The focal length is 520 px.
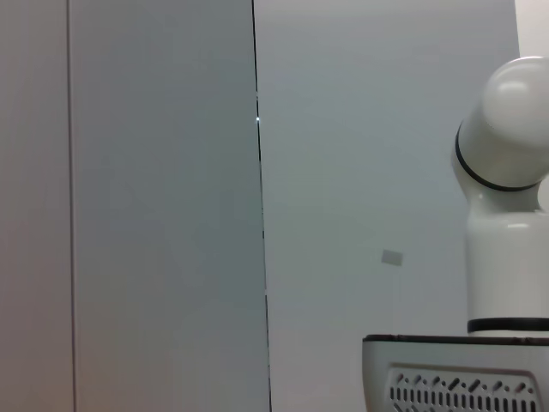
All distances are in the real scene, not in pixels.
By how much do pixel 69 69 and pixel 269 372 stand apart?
571 mm

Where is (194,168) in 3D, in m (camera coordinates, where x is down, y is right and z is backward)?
(-0.052, -0.096, -0.674)

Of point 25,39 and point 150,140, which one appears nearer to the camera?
point 25,39

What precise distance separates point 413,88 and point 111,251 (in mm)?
534

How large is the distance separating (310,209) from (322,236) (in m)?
0.048

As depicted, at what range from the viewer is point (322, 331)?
32.80 inches

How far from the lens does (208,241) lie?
0.695 meters

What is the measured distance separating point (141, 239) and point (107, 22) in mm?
226

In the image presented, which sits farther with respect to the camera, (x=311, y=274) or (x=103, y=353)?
(x=311, y=274)

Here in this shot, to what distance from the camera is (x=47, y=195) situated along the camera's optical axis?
0.450 meters

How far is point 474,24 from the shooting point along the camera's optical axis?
2.626 ft

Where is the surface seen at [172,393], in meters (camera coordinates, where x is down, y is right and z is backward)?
(0.210, -0.109, -0.598)

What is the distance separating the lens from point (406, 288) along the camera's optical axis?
0.805 metres

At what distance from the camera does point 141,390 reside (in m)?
0.546

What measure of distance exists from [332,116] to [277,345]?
0.382m

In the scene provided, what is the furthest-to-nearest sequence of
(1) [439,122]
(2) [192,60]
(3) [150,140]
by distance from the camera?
(1) [439,122] > (2) [192,60] > (3) [150,140]

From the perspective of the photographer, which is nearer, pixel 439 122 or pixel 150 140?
pixel 150 140

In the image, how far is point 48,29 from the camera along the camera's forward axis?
0.464 metres

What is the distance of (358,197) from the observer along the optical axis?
0.830m

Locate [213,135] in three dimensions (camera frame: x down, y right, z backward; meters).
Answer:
(-0.102, -0.077, -0.727)

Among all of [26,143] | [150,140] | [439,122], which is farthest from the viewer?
[439,122]

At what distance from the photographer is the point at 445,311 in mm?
788

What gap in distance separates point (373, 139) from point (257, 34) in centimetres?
26.4
